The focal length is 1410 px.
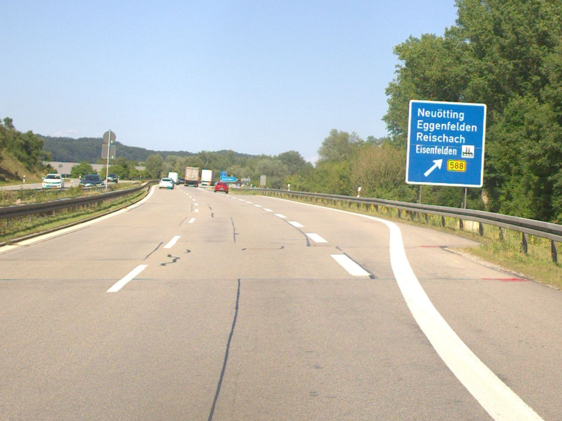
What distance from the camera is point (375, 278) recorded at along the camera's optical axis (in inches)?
856

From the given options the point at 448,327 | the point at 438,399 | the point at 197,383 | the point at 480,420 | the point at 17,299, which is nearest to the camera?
the point at 480,420

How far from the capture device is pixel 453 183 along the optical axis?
6349cm

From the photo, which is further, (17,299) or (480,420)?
(17,299)

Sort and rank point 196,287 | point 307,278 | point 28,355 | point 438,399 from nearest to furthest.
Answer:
point 438,399
point 28,355
point 196,287
point 307,278

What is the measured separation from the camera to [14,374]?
11153 mm

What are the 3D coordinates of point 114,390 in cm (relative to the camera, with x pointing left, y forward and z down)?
(120, 1022, 130)

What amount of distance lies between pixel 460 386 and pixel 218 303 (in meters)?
7.31

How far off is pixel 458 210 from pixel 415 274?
22404 millimetres

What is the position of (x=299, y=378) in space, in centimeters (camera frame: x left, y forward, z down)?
(-15, 1096, 130)

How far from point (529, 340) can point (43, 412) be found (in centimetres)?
572

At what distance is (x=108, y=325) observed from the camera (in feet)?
48.8

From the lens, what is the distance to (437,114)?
63458 mm

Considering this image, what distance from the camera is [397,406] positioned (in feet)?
31.3

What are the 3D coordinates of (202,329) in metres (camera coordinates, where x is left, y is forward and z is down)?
(0.80, 14.48, 1.21)

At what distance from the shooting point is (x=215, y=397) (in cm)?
1003

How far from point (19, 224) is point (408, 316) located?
24.0 metres

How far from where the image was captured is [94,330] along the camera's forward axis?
565 inches

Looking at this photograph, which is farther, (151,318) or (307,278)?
(307,278)

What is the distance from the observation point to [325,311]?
16331 millimetres

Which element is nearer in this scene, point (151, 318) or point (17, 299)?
point (151, 318)

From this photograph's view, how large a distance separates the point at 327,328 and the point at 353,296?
4.01 meters

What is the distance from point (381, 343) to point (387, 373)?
2.03m
